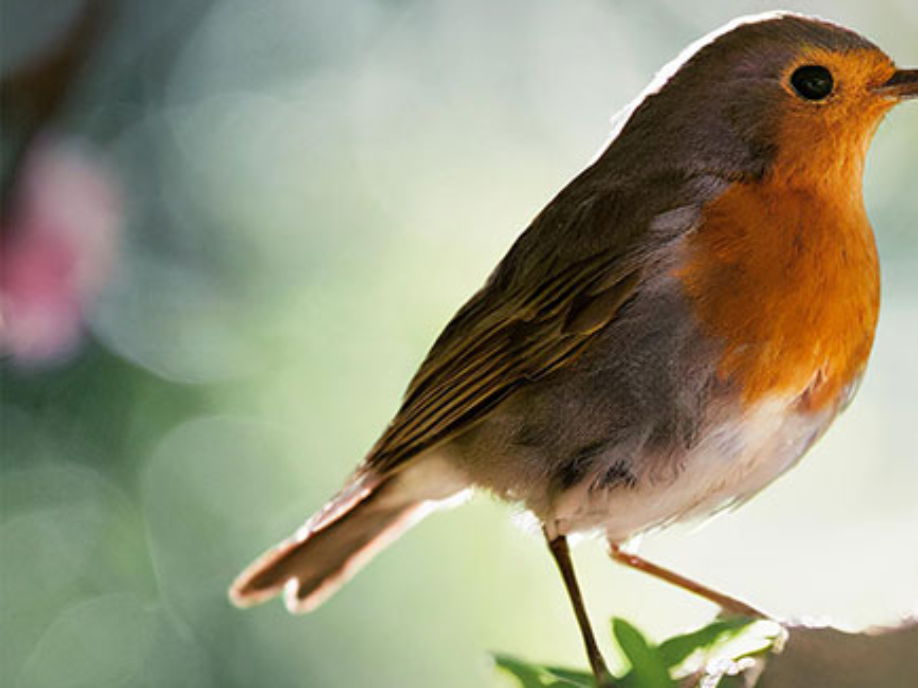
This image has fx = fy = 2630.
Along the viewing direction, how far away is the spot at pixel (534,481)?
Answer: About 37.2 centimeters.
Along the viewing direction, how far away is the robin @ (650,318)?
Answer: About 36.2 centimeters.
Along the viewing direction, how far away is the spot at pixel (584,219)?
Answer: About 38.1 centimeters.
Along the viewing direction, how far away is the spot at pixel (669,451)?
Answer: About 36.0 centimeters.
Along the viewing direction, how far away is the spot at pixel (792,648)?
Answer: About 32.6 centimeters.
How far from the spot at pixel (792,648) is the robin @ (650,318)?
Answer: About 5.8 centimeters.
